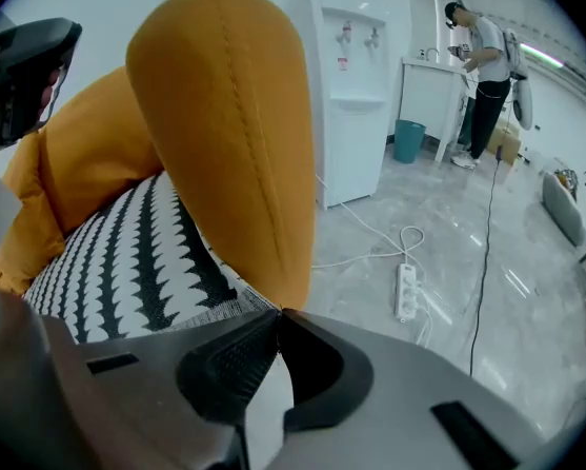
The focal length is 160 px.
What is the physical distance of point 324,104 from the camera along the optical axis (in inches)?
17.81

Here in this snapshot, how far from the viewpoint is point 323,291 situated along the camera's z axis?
57.2cm

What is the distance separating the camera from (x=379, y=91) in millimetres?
427

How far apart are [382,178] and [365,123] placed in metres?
0.61

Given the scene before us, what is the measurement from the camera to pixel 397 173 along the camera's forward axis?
107.3 centimetres

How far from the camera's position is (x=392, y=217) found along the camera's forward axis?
797 mm

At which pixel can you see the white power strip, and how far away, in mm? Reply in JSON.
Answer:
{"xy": [405, 285], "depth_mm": 539}

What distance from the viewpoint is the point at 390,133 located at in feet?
4.36

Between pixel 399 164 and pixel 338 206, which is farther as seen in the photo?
pixel 399 164

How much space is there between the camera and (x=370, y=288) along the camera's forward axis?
569 mm

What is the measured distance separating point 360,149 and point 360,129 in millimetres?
96

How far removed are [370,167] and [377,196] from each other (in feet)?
0.81

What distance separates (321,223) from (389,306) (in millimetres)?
464

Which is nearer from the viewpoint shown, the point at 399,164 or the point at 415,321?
the point at 415,321

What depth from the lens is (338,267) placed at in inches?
24.87

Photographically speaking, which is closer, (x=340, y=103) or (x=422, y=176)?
(x=340, y=103)

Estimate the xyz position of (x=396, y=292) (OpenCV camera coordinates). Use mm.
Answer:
(399, 223, 546)

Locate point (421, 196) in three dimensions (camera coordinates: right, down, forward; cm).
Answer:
(87.2, -24.7, 90.3)
